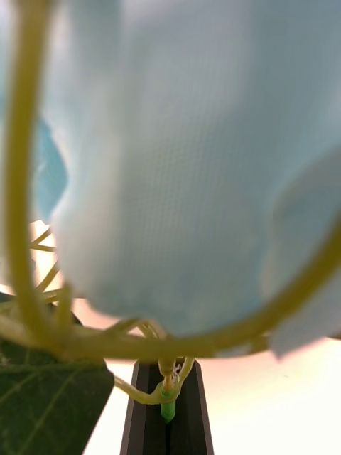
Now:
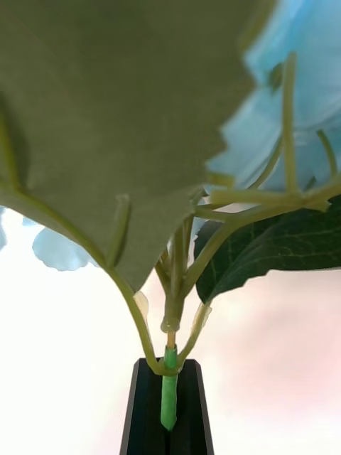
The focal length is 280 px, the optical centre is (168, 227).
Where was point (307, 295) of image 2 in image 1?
out of view
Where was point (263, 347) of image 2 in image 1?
out of view
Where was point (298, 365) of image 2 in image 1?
out of view
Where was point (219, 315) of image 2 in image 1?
out of view
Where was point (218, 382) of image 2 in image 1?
out of view
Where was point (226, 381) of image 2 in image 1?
out of view
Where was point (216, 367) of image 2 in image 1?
out of view
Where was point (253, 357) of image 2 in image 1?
out of view
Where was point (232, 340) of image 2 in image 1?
out of view
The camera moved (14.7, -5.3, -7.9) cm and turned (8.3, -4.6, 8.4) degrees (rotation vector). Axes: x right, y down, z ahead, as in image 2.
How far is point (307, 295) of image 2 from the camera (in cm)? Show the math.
In image 1: out of view, so can't triangulate
Depth by eye ≈ 20.4 cm
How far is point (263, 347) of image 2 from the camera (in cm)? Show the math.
In image 1: out of view, so can't triangulate
Depth by eye ≈ 20.8 cm
